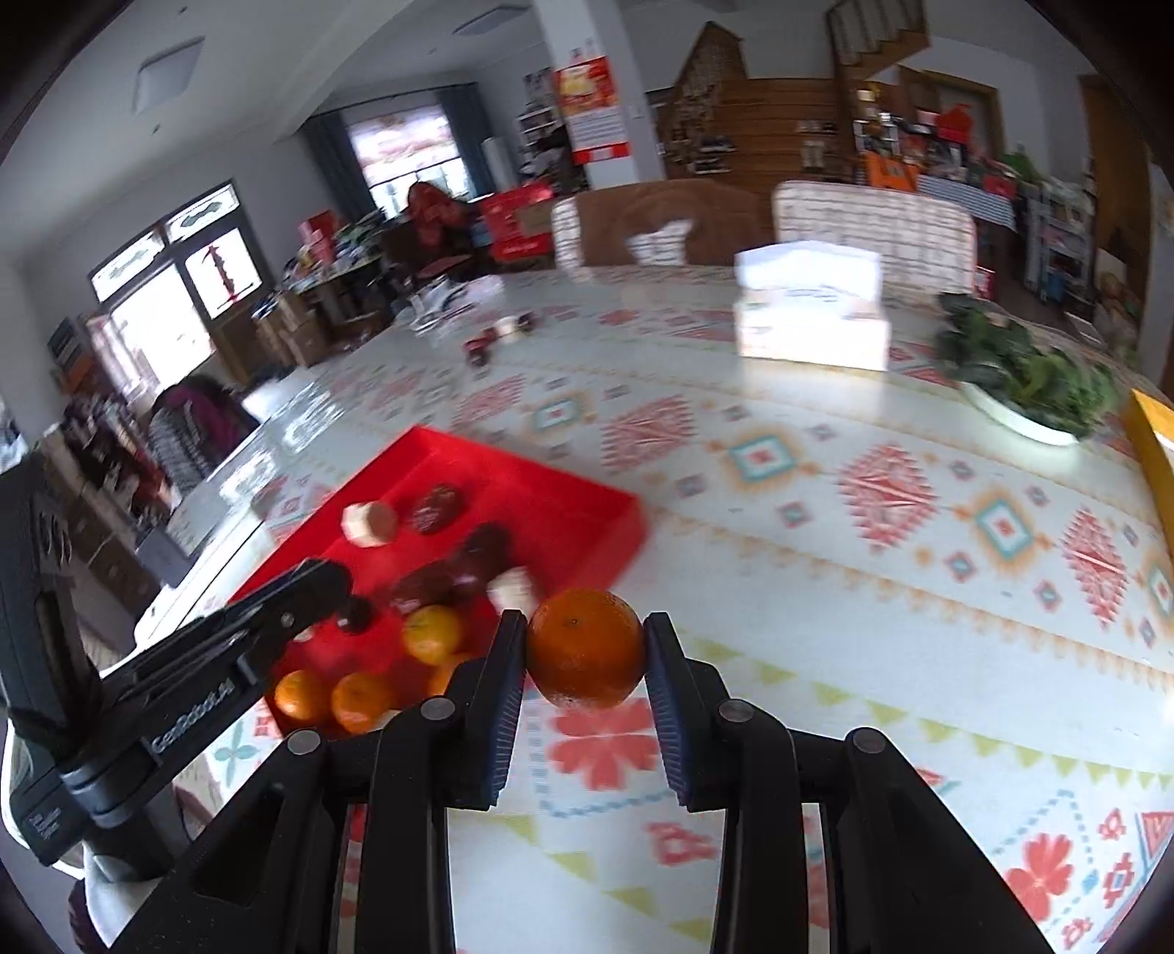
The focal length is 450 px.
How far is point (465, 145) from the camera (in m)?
4.951
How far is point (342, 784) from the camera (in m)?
0.061
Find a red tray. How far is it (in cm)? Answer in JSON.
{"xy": [577, 531], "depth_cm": 28.4}
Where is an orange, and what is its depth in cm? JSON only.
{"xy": [585, 641], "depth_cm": 10.5}
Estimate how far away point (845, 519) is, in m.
0.239
